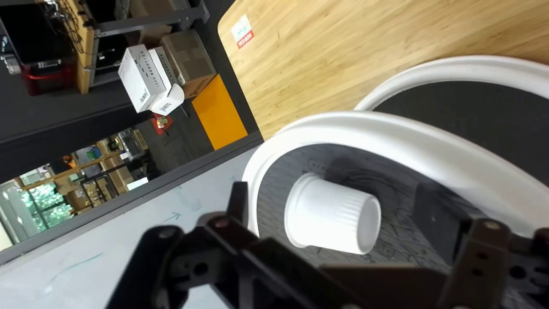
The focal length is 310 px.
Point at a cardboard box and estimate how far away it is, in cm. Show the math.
Location: (191, 63)
Edges: (176, 32), (202, 89)
Size in the image = sqrt((202 - 176)**2 + (89 - 32)**2) = 63 px
Physical size ~ 40.6 cm
Depth = focal length * physical size / size in the image = 310 * 40.6 / 63 = 199.8 cm
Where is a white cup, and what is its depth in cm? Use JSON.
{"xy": [332, 213], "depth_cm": 19.4}
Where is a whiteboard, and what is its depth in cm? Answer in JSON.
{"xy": [67, 280], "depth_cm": 75.9}
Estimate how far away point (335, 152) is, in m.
0.202
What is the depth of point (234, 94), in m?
2.121
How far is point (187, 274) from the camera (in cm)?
11.1
